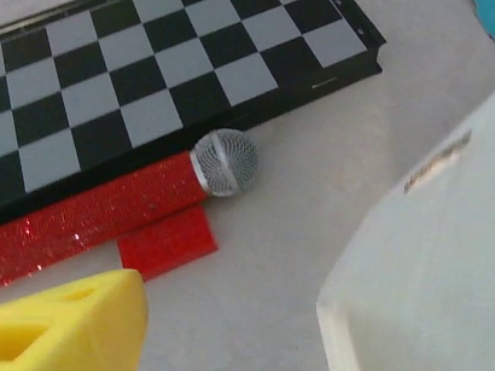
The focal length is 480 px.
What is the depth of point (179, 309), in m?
0.327
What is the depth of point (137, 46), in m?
0.403
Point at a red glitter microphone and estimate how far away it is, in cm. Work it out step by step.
Position in the image: (85, 218)
Opposite edges: (83, 192), (105, 242)
Apparent size = √((105 - 83)² + (242 - 192)²) = 55 px
Physical size ≈ 3.8 cm
Depth = focal length × physical size / apparent size = 480 × 3.8 / 55 = 33.2 cm
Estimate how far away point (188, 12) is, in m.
0.422
